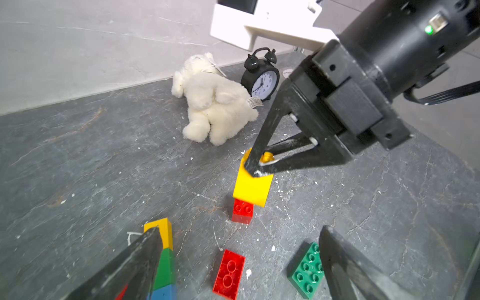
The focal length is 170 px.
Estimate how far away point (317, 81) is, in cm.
10.9
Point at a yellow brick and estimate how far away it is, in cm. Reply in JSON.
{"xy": [252, 188], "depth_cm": 15.6}
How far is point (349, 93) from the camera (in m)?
0.10
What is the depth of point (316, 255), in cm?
25.5
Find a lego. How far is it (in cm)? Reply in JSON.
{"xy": [229, 276], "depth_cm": 22.9}
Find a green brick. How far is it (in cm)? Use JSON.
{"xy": [305, 277], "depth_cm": 23.6}
